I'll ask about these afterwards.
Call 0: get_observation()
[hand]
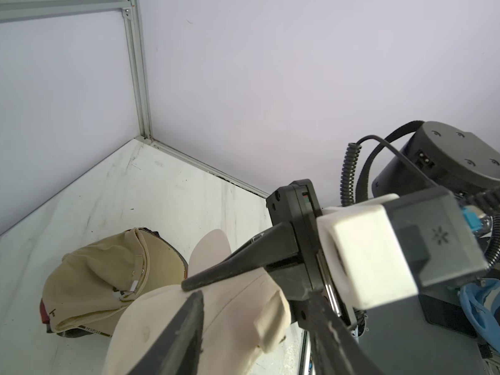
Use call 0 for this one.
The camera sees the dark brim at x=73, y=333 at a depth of 0.351 m.
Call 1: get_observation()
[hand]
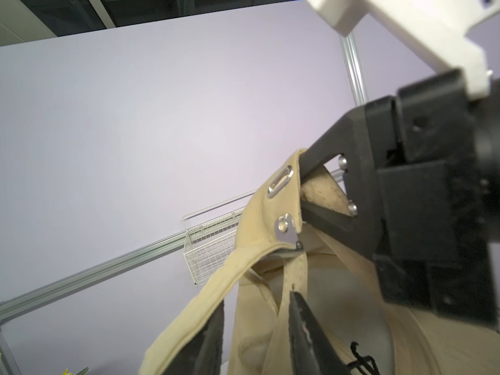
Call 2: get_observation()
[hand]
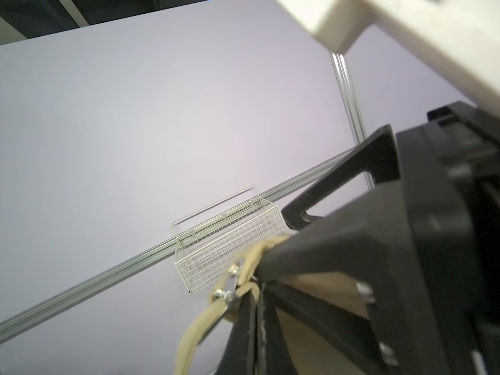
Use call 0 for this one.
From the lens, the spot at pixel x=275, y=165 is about 0.736 m away.
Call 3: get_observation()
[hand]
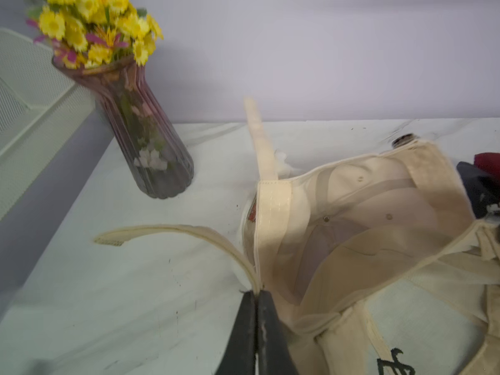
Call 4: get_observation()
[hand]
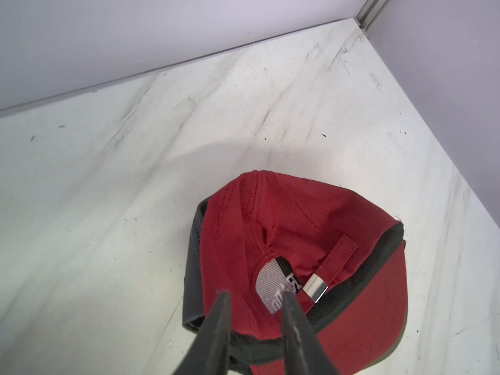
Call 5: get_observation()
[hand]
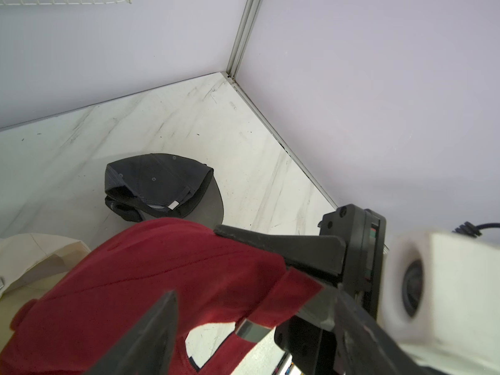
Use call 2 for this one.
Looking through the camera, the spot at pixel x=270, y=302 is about 0.084 m away.
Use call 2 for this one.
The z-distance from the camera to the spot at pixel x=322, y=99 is 0.706 m.
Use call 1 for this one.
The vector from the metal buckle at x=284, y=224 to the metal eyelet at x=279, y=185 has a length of 0.023 m.
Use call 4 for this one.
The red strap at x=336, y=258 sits 0.209 m from the camera.
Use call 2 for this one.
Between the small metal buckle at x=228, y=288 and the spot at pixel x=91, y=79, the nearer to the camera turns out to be the small metal buckle at x=228, y=288.
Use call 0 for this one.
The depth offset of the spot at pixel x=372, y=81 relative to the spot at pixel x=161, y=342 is 0.423 m.
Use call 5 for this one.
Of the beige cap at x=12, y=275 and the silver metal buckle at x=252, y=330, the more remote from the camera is the beige cap.
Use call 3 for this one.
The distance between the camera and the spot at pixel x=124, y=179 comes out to 0.415 m.
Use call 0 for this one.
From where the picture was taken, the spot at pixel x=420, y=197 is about 0.076 m away.
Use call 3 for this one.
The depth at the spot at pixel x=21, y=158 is 0.211 m.
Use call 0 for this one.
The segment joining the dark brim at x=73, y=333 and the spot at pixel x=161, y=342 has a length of 0.419 m.
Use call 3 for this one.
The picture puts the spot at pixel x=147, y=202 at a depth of 0.380 m.
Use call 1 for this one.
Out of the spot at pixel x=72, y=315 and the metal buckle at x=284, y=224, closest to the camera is the metal buckle at x=284, y=224.
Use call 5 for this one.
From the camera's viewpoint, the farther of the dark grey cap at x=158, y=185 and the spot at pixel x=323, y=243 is the dark grey cap at x=158, y=185.
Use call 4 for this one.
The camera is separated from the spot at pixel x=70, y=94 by 0.260 m.
